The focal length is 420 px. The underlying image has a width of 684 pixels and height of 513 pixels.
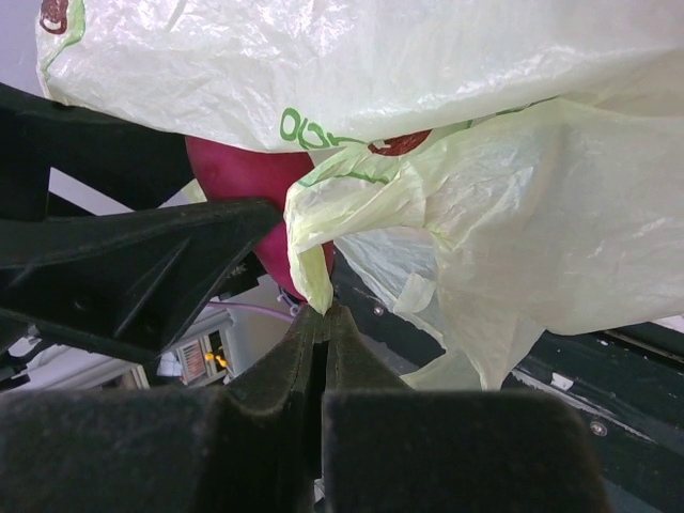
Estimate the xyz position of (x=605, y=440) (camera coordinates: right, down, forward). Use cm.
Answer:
(20.6, 14.4, 32.8)

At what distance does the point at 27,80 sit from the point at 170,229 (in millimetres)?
613

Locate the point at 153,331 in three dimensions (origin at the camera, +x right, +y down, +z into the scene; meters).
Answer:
(-0.081, 0.031, 0.176)

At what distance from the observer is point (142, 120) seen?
0.16 meters

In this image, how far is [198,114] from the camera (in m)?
0.15

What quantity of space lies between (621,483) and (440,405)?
0.40 m

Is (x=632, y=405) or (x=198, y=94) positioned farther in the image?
(x=632, y=405)

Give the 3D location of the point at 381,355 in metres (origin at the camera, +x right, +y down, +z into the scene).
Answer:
(0.045, 0.120, 0.521)

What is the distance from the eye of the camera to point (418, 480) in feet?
0.10

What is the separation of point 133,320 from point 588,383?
0.33m

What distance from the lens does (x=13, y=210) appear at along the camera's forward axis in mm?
164

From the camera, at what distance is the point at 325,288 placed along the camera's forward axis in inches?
5.27

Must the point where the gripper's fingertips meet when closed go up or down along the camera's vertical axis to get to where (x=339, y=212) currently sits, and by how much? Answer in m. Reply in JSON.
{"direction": "up", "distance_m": 0.033}

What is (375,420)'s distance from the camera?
32mm

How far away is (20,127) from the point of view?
0.576 feet

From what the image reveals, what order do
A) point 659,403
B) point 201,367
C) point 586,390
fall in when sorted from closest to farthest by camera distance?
1. point 659,403
2. point 586,390
3. point 201,367

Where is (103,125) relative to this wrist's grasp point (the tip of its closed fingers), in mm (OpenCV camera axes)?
(-102, -79, 36)

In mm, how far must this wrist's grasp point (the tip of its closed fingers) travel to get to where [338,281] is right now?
387

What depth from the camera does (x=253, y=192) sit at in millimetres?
171

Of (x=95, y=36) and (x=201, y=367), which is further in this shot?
(x=201, y=367)

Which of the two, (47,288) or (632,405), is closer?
(47,288)

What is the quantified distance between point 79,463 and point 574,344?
14.17 inches

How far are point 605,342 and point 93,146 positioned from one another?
348 millimetres

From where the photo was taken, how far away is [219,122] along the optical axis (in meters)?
0.14

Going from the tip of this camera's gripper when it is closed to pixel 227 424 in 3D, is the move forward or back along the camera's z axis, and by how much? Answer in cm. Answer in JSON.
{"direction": "back", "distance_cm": 11.2}

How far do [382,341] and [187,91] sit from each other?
40.9 cm

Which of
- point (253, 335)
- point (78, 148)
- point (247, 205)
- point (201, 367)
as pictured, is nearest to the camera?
point (247, 205)
